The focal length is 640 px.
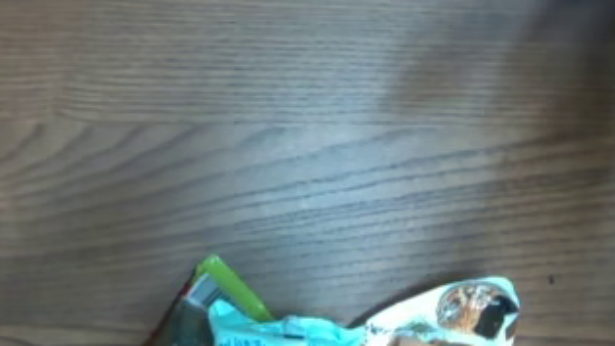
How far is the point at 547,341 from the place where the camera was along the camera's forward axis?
0.405 m

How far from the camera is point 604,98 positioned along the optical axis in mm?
423

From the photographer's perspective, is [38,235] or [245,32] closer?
[38,235]

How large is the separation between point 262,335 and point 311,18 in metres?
0.198

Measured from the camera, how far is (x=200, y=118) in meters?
0.388

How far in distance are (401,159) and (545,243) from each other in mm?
104

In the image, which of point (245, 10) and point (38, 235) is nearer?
point (38, 235)

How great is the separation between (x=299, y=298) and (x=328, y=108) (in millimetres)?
118

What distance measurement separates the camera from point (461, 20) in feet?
1.362

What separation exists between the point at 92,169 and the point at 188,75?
0.082 metres

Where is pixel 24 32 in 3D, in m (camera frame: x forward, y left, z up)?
(0.378, 0.176, 0.087)

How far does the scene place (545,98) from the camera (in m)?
0.418

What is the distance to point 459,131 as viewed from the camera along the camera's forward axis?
1.342ft

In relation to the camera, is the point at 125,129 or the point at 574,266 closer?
the point at 125,129

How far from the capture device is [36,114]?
1.231 feet

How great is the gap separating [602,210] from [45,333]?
0.352m

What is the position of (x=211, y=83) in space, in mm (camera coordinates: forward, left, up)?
(391, 60, 56)

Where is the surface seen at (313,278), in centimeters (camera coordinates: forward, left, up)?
(38.9, -0.2, -6.5)

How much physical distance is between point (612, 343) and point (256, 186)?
0.789 feet

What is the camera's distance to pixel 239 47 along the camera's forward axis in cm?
39.5

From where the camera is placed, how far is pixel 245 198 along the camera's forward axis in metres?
0.388
